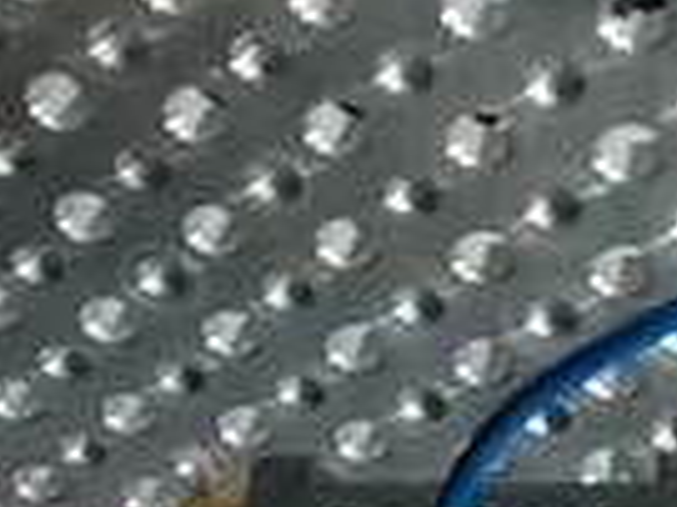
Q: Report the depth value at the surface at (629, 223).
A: Roughly 206 millimeters from the viewpoint.
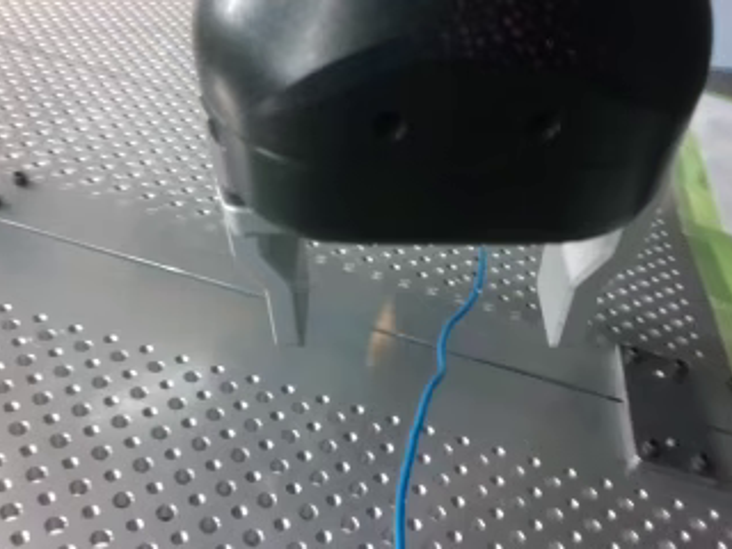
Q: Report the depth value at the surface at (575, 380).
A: Roughly 434 millimeters from the viewpoint.
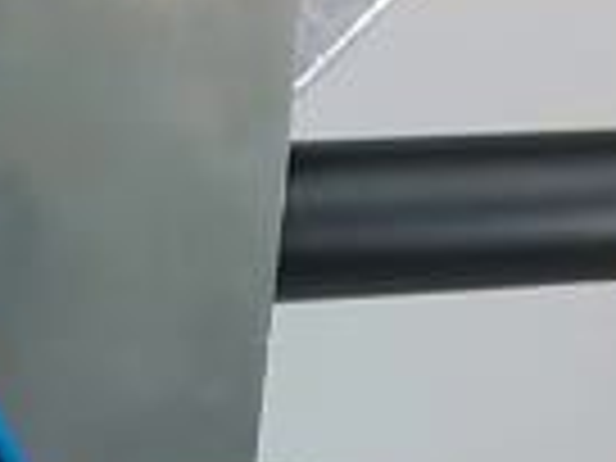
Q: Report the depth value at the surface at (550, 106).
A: Roughly 291 millimeters from the viewpoint.
